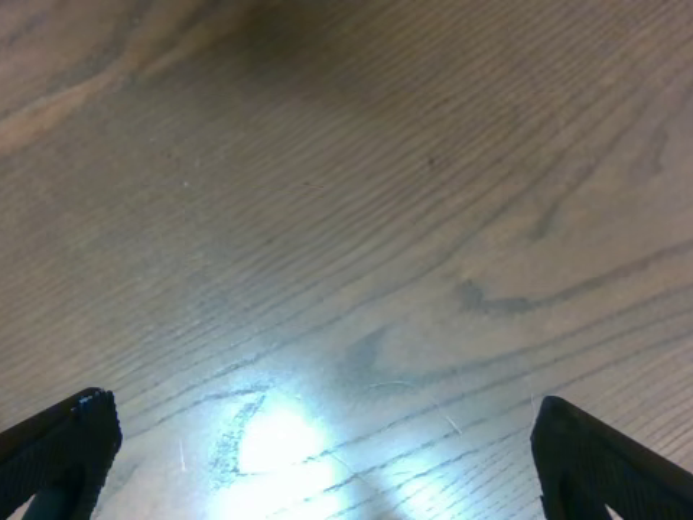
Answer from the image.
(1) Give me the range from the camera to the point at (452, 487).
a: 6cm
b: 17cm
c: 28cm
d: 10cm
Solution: c
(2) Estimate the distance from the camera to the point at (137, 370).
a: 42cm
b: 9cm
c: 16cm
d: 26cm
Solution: d
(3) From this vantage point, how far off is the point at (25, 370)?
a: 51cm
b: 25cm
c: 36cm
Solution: b
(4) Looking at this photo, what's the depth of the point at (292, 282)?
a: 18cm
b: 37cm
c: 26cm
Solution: c
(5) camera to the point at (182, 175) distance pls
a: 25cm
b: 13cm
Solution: a
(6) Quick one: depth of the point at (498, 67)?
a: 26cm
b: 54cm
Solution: a
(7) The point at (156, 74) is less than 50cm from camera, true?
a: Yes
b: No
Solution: a
